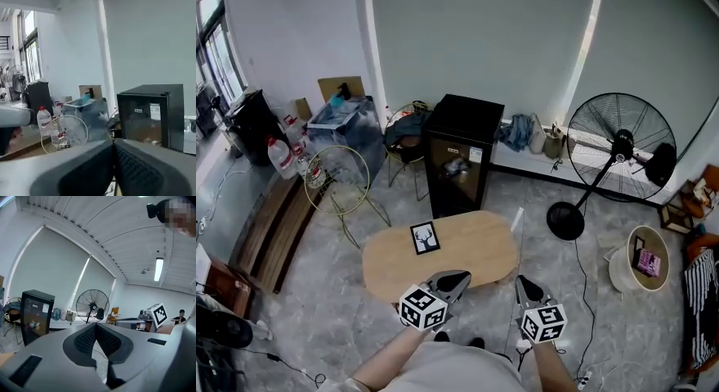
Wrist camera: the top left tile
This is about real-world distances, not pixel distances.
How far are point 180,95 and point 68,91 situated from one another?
234.3 cm

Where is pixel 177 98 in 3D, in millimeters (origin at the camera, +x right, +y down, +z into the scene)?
(551, 18, 810)

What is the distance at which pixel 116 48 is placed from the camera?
74.61 inches

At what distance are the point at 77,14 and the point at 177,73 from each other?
193.4 centimetres

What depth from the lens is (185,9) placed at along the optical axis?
1072 mm

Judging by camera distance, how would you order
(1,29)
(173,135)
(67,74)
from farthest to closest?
(1,29), (67,74), (173,135)

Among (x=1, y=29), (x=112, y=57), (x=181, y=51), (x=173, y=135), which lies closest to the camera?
(x=173, y=135)

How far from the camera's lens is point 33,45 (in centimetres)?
450.8

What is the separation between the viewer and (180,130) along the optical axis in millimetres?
890

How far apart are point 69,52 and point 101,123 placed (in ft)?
4.93

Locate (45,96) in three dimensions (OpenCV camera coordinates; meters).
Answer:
(-1.163, -0.009, 2.864)

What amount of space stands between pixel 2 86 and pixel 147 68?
815.5cm

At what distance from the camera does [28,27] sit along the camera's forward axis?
460.5 cm

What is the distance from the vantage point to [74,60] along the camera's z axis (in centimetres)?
240.7

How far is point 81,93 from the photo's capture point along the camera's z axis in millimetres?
2486

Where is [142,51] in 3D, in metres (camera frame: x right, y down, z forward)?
(0.604, -0.622, 1.627)

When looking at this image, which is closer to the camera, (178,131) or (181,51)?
(178,131)

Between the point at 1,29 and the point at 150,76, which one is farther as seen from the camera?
the point at 1,29

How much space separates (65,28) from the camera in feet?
7.83

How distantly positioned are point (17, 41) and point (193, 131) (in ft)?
25.03

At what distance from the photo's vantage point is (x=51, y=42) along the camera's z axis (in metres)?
2.87

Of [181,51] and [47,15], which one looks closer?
[181,51]

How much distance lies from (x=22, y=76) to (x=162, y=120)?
3792 millimetres
